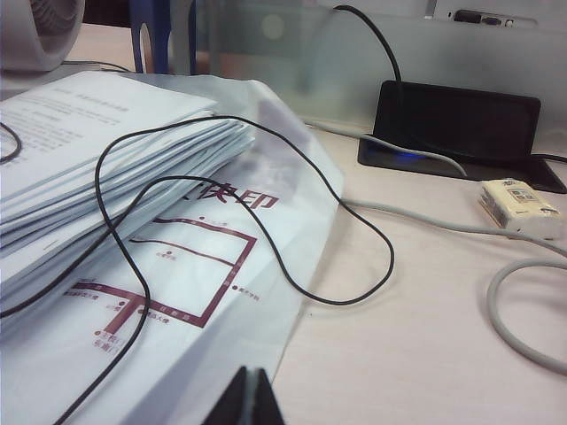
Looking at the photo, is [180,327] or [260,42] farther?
[260,42]

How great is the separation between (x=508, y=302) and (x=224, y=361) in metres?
0.233

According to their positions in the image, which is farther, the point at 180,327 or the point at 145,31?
the point at 145,31

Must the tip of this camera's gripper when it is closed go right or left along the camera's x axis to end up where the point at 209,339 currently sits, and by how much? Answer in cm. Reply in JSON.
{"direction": "left", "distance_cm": 4.2}

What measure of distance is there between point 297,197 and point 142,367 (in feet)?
0.684

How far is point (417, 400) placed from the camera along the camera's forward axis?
0.817ft

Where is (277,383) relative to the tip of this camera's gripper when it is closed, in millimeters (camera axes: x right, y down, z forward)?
(1, 68, 157)

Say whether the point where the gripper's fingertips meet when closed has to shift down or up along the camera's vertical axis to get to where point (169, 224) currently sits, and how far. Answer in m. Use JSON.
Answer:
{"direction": "up", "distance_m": 0.029}

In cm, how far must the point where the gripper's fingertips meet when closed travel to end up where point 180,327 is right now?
17.2

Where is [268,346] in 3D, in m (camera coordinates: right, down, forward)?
(-0.015, 0.089, 0.269)

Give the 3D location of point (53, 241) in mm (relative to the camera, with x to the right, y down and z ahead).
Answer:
(-148, 17, 253)

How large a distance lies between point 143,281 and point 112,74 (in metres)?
0.330

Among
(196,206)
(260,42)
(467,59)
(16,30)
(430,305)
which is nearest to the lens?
(430,305)

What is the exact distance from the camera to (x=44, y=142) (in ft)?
1.091

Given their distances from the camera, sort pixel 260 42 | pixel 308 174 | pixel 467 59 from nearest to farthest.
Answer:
pixel 308 174
pixel 467 59
pixel 260 42

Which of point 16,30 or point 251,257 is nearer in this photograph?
point 251,257

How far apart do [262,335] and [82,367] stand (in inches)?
4.24

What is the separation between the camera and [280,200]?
380 mm

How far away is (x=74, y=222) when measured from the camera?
269 millimetres

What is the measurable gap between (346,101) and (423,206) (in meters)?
0.263

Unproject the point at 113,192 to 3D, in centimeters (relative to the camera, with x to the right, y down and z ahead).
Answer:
(-13.0, -1.5, 29.6)

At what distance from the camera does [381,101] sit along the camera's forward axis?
606mm

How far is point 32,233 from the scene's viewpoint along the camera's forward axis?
0.831ft

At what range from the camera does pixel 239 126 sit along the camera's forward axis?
408 millimetres

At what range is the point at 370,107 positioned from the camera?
2.096 feet

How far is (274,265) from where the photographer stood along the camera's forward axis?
0.313m

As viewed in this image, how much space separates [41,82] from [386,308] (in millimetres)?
571
